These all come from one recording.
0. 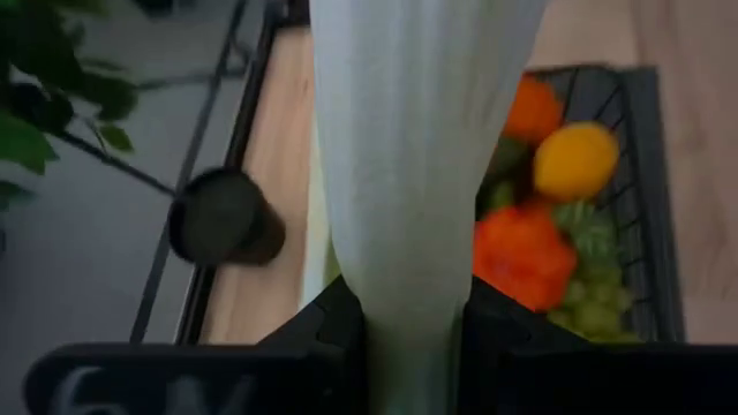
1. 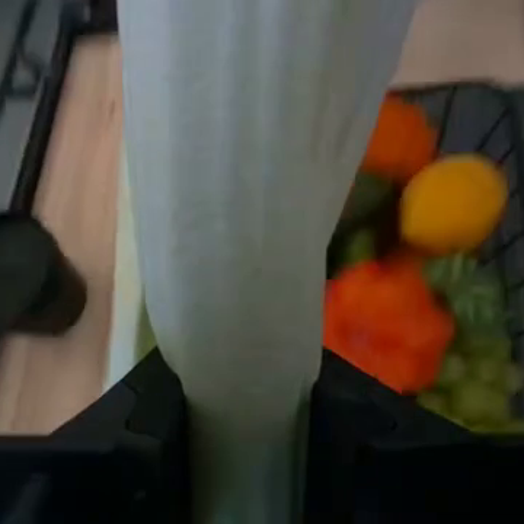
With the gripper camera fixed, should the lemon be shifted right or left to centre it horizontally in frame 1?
left
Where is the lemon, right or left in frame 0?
right
